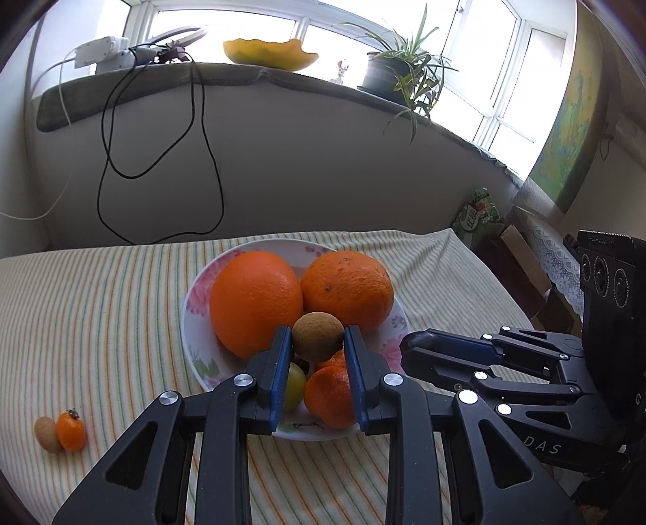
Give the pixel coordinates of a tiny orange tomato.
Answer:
(70, 430)

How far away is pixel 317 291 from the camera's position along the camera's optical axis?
0.558 ft

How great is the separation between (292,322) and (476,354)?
0.394ft

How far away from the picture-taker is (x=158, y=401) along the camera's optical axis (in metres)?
0.060

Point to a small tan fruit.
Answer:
(44,435)

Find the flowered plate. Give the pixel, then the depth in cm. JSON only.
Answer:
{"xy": [193, 322], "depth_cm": 15.0}

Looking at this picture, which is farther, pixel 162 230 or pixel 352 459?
pixel 162 230

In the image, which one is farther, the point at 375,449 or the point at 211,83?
the point at 211,83

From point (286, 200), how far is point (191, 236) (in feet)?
0.695

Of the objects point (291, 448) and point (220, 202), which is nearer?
point (291, 448)

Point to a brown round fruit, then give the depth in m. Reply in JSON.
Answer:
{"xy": [318, 338], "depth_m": 0.114}

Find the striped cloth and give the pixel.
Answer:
(100, 322)

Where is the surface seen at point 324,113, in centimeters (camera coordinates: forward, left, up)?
(40.1, -0.4, 27.5)

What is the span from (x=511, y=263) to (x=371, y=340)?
72.9cm

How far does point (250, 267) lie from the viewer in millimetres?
154

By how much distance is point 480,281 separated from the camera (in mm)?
343

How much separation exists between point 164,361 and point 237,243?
15.0 centimetres

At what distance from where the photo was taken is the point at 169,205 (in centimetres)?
39.6

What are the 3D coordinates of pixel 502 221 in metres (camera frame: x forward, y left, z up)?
(0.703, -0.635, 0.147)

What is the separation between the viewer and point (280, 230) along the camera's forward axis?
0.550 meters

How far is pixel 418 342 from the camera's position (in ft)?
0.455

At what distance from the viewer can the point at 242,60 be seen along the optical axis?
12.85 inches
